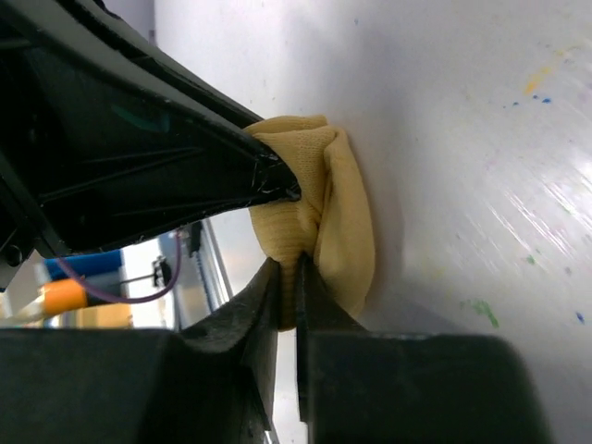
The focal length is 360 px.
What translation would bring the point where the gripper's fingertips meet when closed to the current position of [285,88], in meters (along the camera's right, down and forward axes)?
(-0.003, -0.077, 0.013)

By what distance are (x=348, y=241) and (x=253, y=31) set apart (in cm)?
13.2

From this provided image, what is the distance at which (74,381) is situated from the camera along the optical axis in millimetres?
31

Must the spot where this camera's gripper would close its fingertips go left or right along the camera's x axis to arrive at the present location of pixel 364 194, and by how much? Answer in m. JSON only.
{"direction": "right", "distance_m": 0.025}

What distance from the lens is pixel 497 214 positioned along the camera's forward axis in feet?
0.257

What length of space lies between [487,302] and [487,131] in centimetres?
3.8

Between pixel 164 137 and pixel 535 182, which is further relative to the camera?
pixel 164 137

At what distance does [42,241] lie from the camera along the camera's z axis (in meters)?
0.112

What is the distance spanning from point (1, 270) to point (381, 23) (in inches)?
5.03

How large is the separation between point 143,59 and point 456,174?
3.84 inches

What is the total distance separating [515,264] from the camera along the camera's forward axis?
76 mm

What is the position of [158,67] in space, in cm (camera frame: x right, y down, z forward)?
(-4.6, -4.8, 11.4)

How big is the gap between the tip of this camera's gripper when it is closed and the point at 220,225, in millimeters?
179

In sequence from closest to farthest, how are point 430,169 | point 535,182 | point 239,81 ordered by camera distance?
point 535,182 < point 430,169 < point 239,81

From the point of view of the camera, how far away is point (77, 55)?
89 millimetres

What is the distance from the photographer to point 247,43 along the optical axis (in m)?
0.197

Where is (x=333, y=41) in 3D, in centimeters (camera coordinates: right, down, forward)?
(1.0, -6.1, 12.4)

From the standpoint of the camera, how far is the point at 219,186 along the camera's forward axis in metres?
0.124

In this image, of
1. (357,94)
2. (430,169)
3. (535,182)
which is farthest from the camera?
(357,94)

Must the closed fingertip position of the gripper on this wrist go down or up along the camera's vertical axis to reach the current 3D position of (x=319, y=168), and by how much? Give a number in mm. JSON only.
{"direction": "up", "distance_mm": 36}

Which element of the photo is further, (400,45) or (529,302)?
(400,45)

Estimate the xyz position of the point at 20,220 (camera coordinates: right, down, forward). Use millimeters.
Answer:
(-84, 0, 106)

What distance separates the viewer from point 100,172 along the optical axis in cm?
11.1

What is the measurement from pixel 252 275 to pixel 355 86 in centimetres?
16.1

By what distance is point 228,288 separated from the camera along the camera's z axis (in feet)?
1.051

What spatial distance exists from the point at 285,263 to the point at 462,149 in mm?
74

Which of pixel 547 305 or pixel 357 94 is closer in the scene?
pixel 547 305
